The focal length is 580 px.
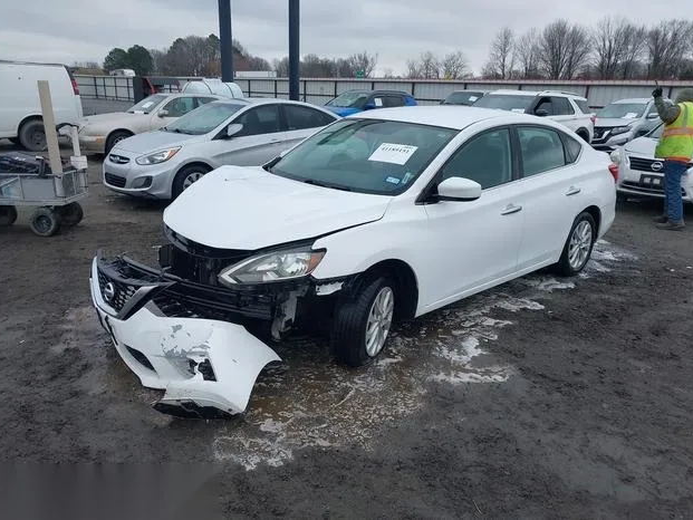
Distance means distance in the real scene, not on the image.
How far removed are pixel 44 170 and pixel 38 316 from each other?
273 cm

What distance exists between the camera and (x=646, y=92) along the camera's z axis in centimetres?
2407

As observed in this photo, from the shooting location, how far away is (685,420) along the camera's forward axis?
3.60 metres

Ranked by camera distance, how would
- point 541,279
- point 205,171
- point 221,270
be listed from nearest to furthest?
point 221,270
point 541,279
point 205,171

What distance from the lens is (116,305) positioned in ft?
11.4

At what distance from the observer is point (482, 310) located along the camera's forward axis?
514 cm

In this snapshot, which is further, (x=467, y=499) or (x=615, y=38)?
(x=615, y=38)

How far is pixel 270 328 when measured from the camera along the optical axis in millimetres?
3563

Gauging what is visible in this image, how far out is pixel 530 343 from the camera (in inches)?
180

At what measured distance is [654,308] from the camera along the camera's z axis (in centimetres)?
546

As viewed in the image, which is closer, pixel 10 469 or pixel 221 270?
pixel 10 469

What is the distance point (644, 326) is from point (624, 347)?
595mm

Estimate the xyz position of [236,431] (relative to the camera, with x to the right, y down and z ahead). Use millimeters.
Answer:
(-623, 965, 3251)

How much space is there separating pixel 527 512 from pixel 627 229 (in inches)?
273

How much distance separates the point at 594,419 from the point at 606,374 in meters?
0.69

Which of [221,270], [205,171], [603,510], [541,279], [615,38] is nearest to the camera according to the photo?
[603,510]

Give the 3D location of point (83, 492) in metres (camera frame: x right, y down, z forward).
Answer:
(-1.28, 1.13, 2.79)

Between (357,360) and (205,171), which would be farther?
(205,171)

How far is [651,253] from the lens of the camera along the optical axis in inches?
289

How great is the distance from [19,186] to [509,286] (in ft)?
18.3

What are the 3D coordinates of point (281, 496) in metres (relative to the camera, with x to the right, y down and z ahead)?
(-0.31, 1.14, 2.78)

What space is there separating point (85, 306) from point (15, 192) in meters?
2.67

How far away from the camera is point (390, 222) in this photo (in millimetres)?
3834
